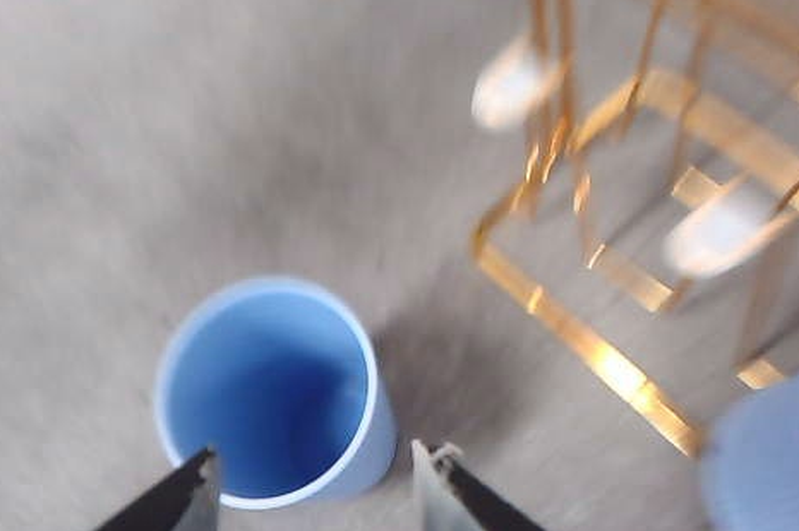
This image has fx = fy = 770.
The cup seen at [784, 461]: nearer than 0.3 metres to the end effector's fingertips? Yes.
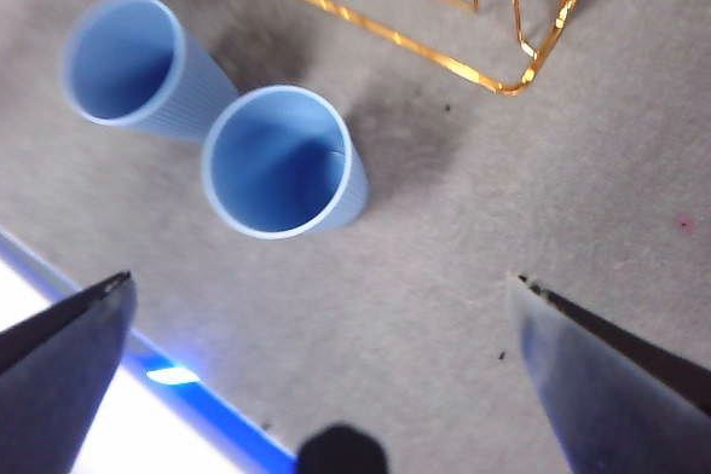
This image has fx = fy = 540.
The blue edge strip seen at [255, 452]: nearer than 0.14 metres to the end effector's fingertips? No.
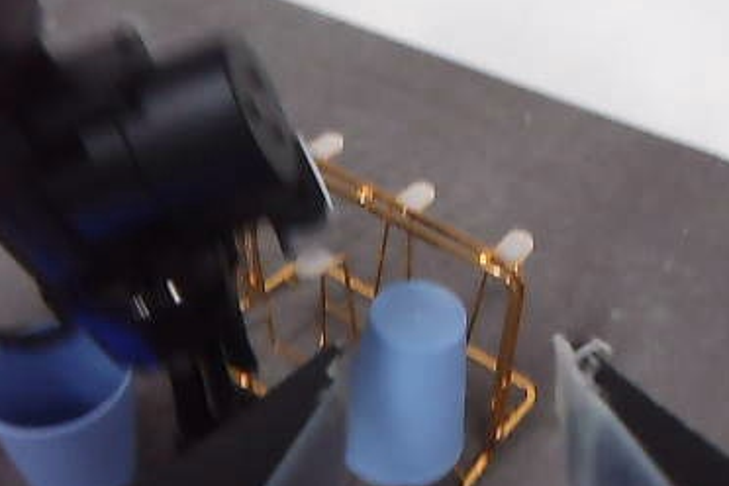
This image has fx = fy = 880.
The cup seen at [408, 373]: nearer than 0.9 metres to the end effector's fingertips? Yes.
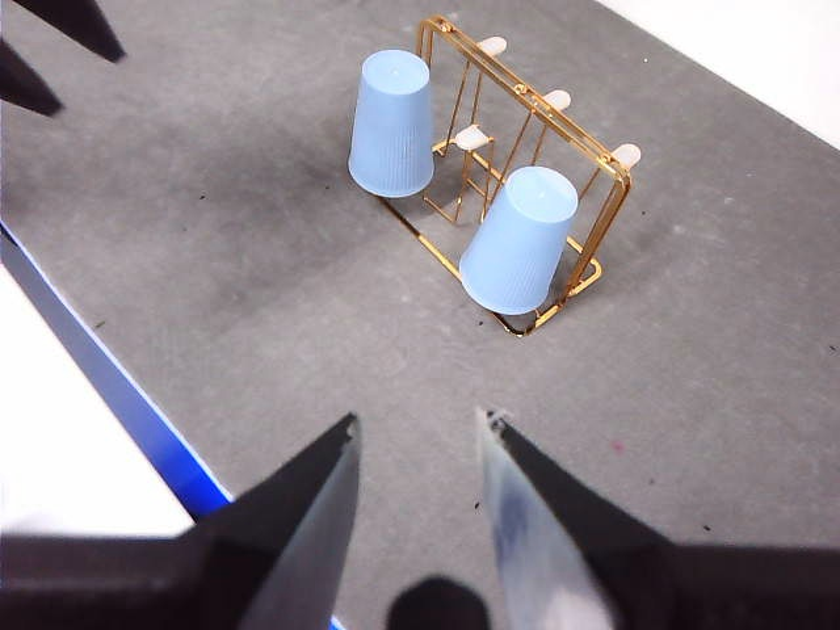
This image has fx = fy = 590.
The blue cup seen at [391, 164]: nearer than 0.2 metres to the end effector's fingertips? No.
